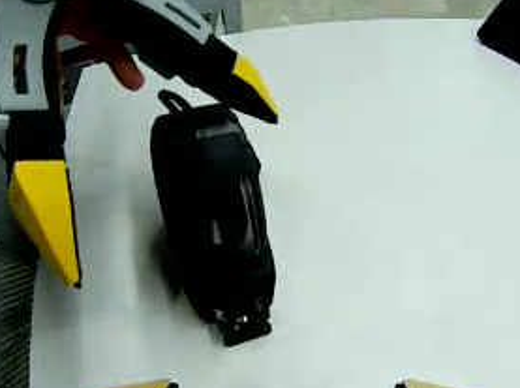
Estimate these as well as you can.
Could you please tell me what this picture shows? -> A black, elongated object with a small loop at one end lies on a white table, with yellow-tipped gripper fingers and part of a person's hand near it.
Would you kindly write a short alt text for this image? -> Yellow-tipped gripper beside a dark object on a white tabletop.
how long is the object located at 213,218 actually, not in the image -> 4.4 inches
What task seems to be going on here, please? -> It looks like a gripper is being used to pick up or put down an item on the table.
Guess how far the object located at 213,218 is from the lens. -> 6.6 inches
